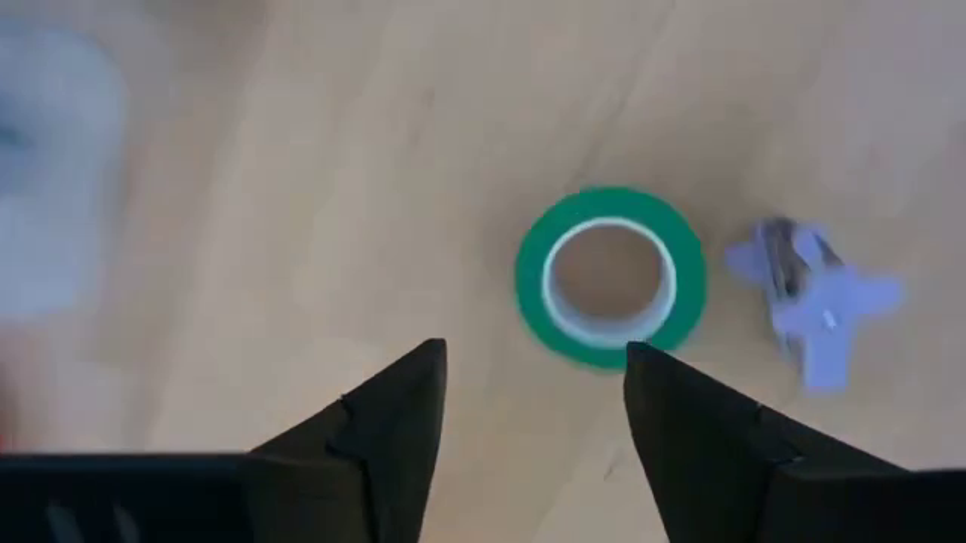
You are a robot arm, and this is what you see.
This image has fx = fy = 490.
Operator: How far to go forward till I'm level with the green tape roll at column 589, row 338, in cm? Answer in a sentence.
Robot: Moving straight along its axis, the tool tip reaches the level of the green tape roll at column 589, row 338 after 4.7 cm.
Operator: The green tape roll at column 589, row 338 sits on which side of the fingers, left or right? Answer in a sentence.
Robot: Aligning the TCP with the green tape roll at column 589, row 338 requires a shift to the right.
